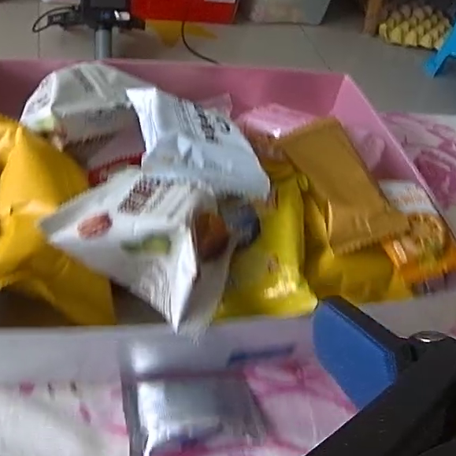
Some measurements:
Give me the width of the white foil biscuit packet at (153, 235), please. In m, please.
It's about 0.07 m across.
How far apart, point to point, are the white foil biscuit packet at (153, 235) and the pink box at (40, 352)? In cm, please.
Close to 7 cm.
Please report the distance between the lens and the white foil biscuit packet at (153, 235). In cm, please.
Looks like 23 cm.
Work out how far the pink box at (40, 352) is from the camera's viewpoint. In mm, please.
221 mm from the camera.
